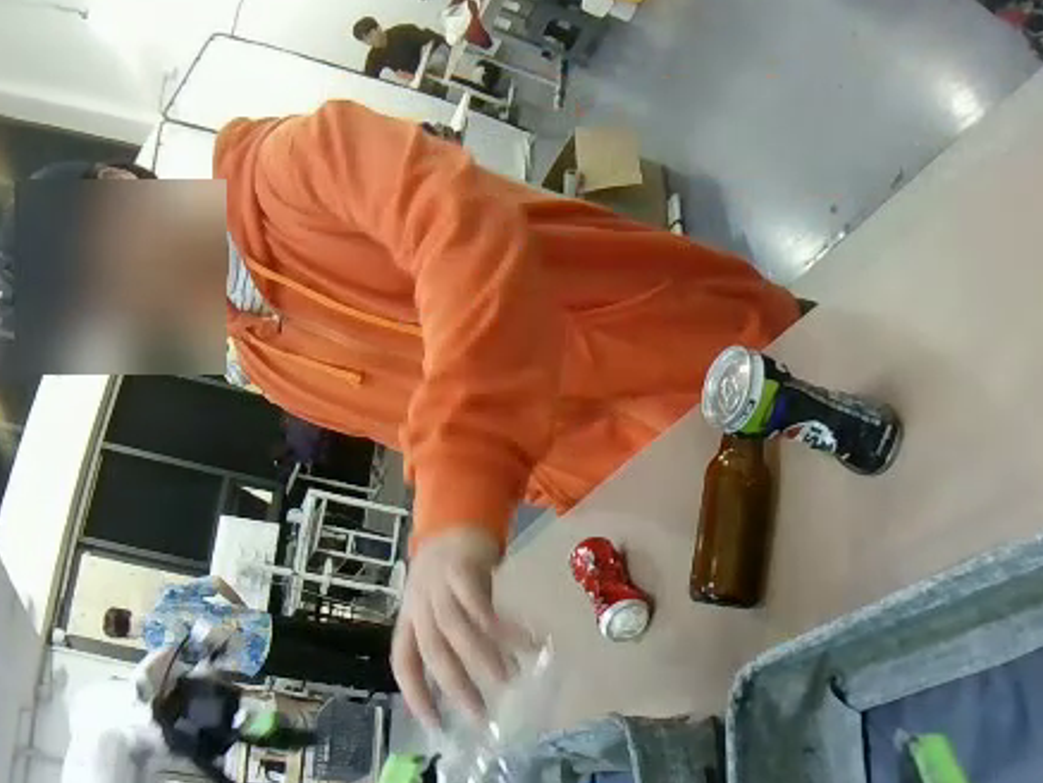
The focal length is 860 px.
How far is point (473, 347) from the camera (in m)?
0.650
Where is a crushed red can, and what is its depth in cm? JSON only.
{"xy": [621, 607], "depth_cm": 81.3}
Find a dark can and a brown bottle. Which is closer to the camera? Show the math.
Dark can: pixel (755, 397), depth ≈ 51.7 cm
Brown bottle: pixel (729, 569), depth ≈ 66.4 cm
Depths: 51.7 < 66.4
Answer: dark can
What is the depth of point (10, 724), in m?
4.504
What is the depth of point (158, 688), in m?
0.821
